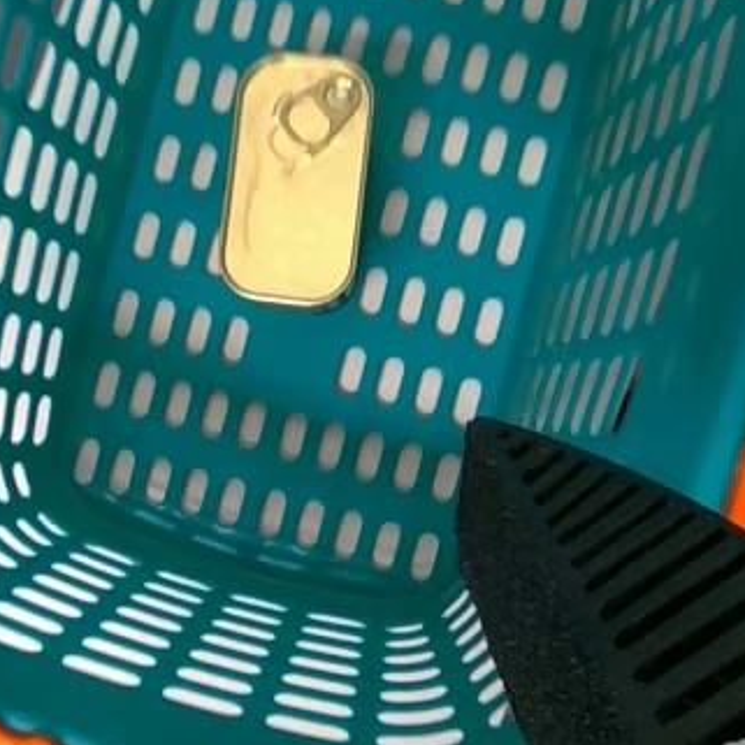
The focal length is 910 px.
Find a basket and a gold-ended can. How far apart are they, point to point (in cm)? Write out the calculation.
Basket: at (214, 637), depth: about 30.0 cm
Gold-ended can: at (302, 124), depth: about 33.4 cm
Offset in the image plane: about 18.4 cm
Depth offset = 33.4 - 30.0 = 3.4 cm
Straight-line distance = sqrt(offset in the image plane^2 + depth offset^2) = sqrt(18.4^2 + 3.4^2) = 18.7 cm
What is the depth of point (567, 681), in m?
0.093
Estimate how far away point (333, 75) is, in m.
0.332
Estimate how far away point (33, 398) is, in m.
0.345
